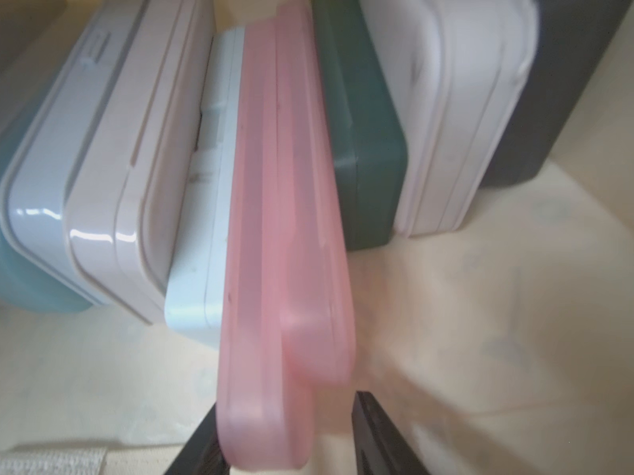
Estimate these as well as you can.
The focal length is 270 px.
- In the actual world, the spot at pixel (2, 152) is how far from the spot at pixel (54, 144)?
- Best guess: 33 mm.
- What's the depth to the spot at pixel (2, 152)?
- Around 105 mm.
- Which of these two is further from the camera: the spot at pixel (434, 342), the spot at pixel (54, 144)?
- I'd go with the spot at pixel (434, 342).
- Looking at this photo, is the spot at pixel (25, 160) farther from the camera than the spot at pixel (219, 450)? Reply YES or NO.
- YES.
- What's the z-distance of the spot at pixel (575, 443) from the camera?
- I'd estimate 116 mm.
- At what distance from the camera does the spot at pixel (392, 63) appear?
- The depth is 116 mm.
- Measure how far the spot at pixel (219, 450) and the spot at pixel (392, 63) are from each other.
- Approximately 141 mm.
